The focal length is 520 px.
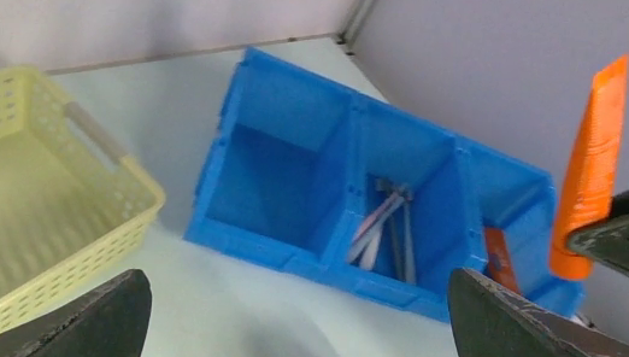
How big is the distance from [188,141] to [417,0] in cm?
48.2

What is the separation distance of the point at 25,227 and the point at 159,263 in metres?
0.132

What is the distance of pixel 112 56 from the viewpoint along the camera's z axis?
2.287ft

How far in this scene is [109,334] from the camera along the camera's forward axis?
4.52 inches

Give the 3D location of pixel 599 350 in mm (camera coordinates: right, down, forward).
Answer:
(47, 29, 85)

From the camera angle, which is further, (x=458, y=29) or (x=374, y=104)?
(x=458, y=29)

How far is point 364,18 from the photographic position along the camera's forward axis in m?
0.981

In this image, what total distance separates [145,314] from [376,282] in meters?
0.438

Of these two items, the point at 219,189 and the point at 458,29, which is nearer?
the point at 219,189

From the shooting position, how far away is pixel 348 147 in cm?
60.1

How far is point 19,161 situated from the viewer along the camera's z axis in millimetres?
537

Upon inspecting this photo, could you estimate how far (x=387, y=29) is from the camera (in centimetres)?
95.7

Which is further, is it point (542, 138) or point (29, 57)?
point (542, 138)

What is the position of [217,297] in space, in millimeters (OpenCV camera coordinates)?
(-102, 124, 532)

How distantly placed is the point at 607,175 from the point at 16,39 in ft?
1.978

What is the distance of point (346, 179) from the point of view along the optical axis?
56.5 centimetres

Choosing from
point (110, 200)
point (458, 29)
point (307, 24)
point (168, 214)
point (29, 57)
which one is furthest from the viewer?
point (307, 24)

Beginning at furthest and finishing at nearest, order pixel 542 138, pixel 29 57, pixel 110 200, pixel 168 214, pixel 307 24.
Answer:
1. pixel 307 24
2. pixel 542 138
3. pixel 29 57
4. pixel 168 214
5. pixel 110 200

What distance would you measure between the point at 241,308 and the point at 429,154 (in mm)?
333

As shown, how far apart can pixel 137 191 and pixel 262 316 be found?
0.182 meters

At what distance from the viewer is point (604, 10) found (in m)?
0.708

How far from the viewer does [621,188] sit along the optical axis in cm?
74.4

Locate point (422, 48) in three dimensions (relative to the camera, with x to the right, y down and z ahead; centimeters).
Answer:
(18.5, -22.2, 91.7)
